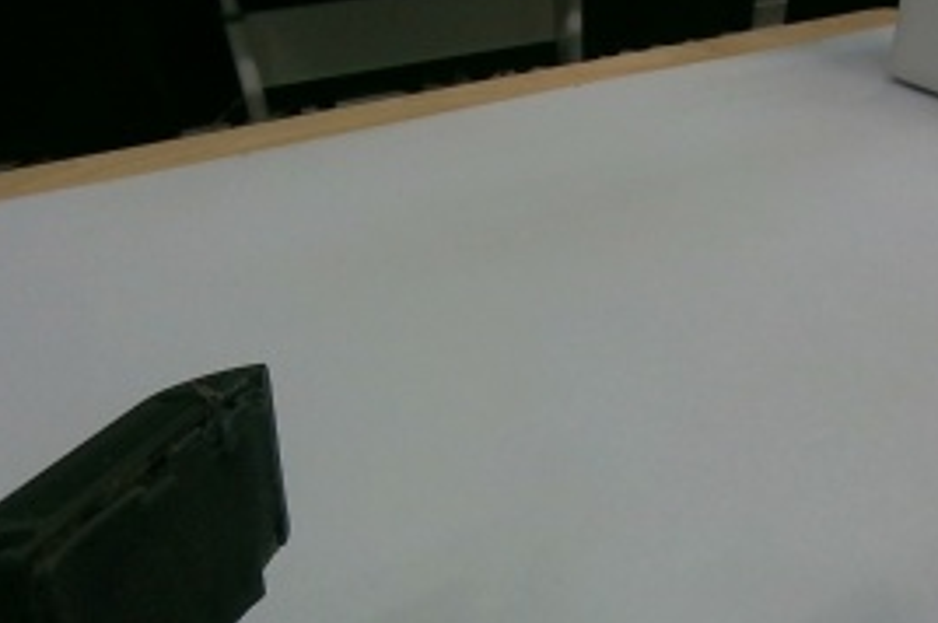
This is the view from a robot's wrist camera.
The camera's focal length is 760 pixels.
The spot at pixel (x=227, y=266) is zero centimetres above the table.
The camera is sixteen centimetres above the table.
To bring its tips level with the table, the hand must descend eight centimetres.
